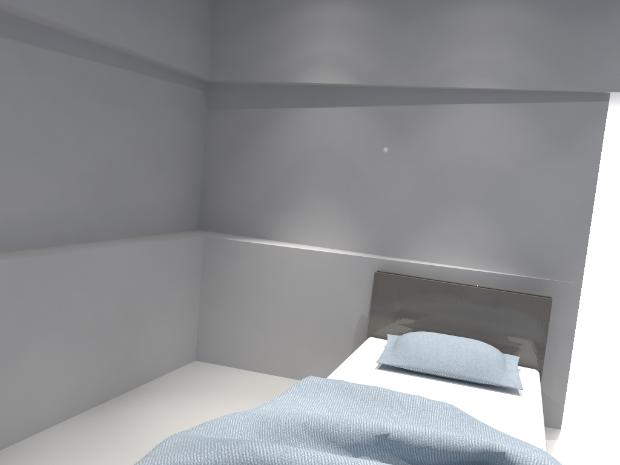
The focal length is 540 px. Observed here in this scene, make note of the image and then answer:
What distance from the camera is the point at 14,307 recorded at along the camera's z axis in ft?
8.11

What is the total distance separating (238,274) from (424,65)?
1.83 metres

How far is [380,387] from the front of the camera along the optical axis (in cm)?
232

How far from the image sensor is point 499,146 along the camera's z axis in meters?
3.26

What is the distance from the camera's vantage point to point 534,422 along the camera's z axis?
2316 millimetres

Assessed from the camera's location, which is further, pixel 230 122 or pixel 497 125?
pixel 230 122

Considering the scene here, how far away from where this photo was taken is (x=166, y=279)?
135 inches

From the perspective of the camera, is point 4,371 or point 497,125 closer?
point 4,371

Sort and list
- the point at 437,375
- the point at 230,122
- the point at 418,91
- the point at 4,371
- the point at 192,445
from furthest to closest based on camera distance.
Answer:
the point at 230,122 → the point at 418,91 → the point at 437,375 → the point at 4,371 → the point at 192,445

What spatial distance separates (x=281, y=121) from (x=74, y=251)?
5.53 feet

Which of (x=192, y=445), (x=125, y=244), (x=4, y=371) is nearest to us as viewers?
(x=192, y=445)

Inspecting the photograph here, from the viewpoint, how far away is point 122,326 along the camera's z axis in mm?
3124

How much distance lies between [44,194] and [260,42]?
1775 millimetres

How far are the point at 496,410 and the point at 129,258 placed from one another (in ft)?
6.92

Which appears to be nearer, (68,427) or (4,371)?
(4,371)

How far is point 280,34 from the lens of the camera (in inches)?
143

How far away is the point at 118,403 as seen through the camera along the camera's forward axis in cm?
308

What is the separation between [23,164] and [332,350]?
7.01ft

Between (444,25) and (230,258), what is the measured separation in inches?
80.2

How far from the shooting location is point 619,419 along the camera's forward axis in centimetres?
348

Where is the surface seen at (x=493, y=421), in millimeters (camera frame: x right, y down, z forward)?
(782, 806, 2286)

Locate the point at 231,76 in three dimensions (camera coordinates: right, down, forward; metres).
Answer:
(-0.55, -1.10, 3.77)

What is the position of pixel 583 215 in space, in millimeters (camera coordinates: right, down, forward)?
(1592, -97, 3120)
